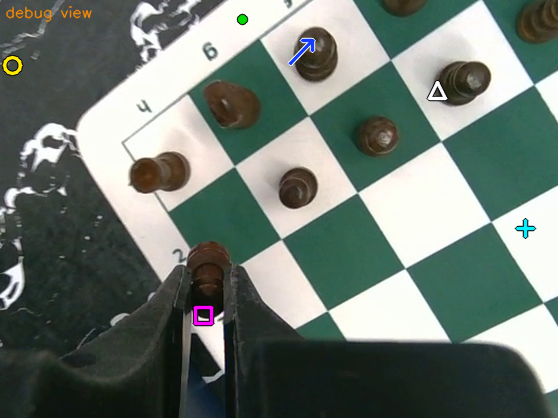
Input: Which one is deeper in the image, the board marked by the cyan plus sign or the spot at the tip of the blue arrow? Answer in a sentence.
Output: The farther one is the board marked by the cyan plus sign.
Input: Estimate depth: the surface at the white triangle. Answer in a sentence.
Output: I'd say 17.8 centimeters.
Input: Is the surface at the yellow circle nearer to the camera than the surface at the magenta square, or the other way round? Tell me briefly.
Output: the surface at the magenta square
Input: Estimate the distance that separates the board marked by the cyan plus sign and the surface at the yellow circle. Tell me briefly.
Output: Somewhere around 23.0 centimeters.
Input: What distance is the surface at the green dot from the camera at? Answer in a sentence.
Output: It's about 18.6 centimeters away.
